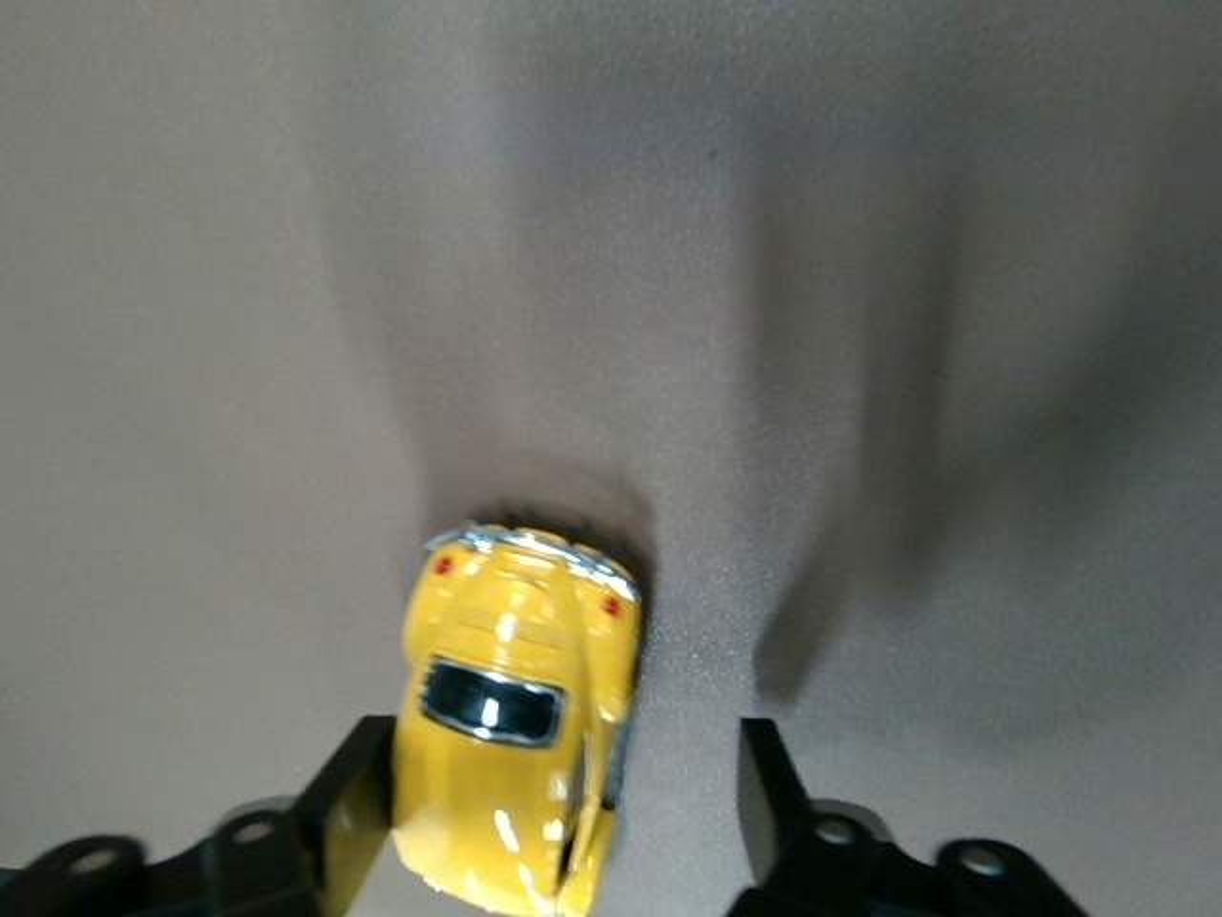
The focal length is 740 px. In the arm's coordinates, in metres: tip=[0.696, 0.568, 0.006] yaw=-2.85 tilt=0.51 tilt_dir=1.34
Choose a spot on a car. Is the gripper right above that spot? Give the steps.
Car: at (524, 616)
Where the gripper would land: (570, 746)
Gap right in the image ≈ -0.003 m
Gap up in the image ≈ 0.046 m
Image right, in the arm's axes = (cos(yaw), sin(yaw)) = (cos(-2.85), sin(-2.85)) = (-0.958, -0.287)
Image up, in the arm's axes = (-sin(yaw), cos(yaw)) = (0.287, -0.958)
Move = gap right * image right + gap up * image up = -0.003 * (-0.958, -0.287) + 0.046 * (0.287, -0.958) = (0.016, -0.043) m
New position = tip + move = (0.696, 0.568) + (0.016, -0.043) = (0.712, 0.525) m
Distance to move = sqrt(0.016^2 + (-0.043)^2) = 0.046 m
Lined up (within 0.02 m)? 0.046 >= 0.02, so no
